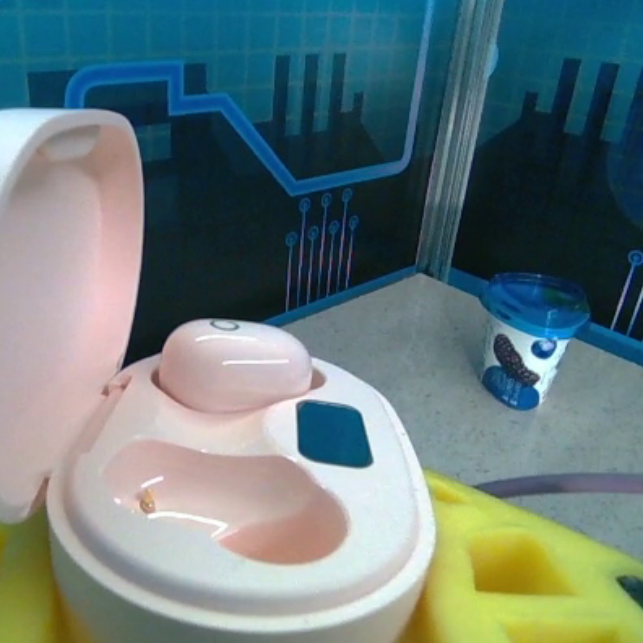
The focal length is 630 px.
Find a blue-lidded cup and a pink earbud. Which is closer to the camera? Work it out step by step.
Blue-lidded cup: pixel (538, 312), depth ≈ 56.3 cm
Pink earbud: pixel (224, 366), depth ≈ 8.0 cm
Compare the depths: 8.0 < 56.3
Closer to the camera: pink earbud
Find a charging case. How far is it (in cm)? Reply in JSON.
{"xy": [268, 533], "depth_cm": 6.3}
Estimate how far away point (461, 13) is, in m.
0.793
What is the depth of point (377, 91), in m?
0.755
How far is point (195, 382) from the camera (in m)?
0.080
